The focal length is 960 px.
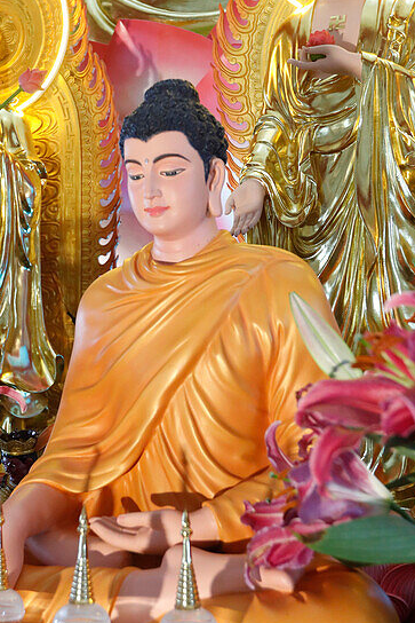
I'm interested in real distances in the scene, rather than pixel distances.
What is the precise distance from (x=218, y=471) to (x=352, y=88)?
1.67m

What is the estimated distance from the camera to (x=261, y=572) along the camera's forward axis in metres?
1.23

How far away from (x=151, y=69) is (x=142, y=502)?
2754 millimetres

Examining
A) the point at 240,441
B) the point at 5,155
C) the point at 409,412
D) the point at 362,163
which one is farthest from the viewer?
the point at 5,155

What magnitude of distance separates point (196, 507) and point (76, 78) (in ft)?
7.61

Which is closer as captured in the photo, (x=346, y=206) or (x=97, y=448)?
(x=97, y=448)

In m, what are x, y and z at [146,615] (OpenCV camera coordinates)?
(-0.08, 0.40, 1.28)

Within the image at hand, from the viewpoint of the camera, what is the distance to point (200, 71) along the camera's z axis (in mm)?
3951

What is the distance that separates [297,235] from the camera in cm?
295

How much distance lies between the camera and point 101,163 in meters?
3.59

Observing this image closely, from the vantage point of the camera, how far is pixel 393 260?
2816mm

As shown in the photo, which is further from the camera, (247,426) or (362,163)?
(362,163)

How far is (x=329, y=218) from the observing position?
115 inches

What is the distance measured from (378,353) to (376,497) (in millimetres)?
137

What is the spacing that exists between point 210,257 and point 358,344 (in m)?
1.07

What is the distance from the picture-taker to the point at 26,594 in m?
1.33

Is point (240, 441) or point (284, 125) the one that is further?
point (284, 125)

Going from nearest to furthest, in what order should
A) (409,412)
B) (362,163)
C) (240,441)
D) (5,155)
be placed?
(409,412) < (240,441) < (362,163) < (5,155)

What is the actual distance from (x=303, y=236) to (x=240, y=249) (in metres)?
1.23

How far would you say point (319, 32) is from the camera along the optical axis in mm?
2830

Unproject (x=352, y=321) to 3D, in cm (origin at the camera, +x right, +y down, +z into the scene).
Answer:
(43, 3, 286)

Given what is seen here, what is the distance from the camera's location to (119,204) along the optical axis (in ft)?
11.9

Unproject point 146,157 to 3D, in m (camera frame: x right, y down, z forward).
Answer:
(-0.11, -0.27, 1.70)
